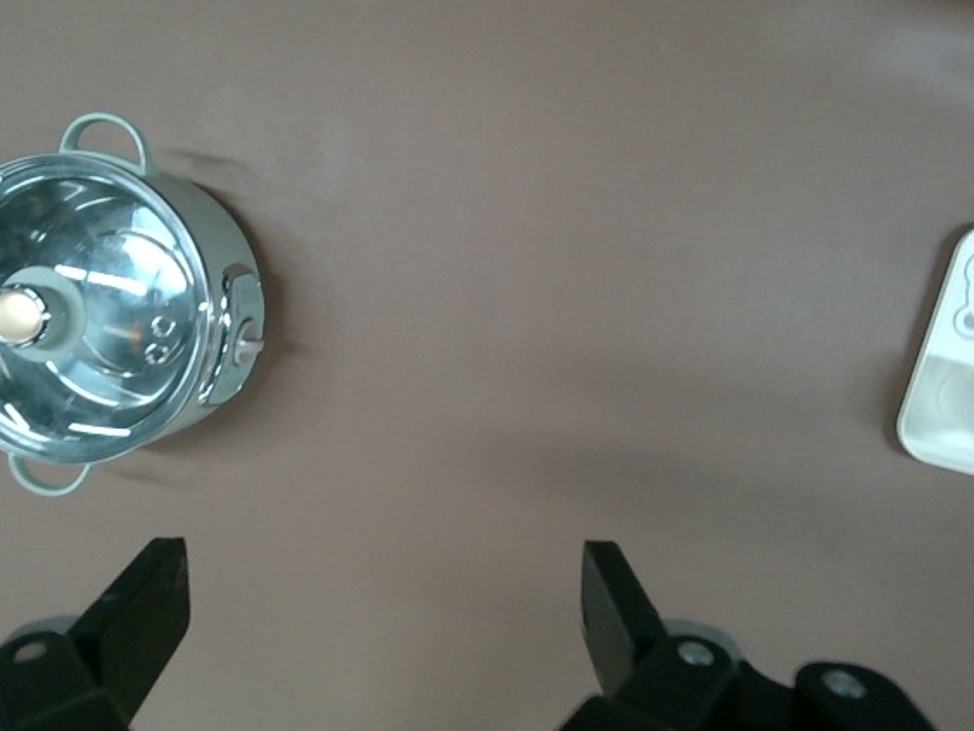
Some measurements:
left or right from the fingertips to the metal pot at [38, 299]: left
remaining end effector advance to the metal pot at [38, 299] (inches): 12.0
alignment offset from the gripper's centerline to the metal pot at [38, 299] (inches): 10.3 left, 2.1 up
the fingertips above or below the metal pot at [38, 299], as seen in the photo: below
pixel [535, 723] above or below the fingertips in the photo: below
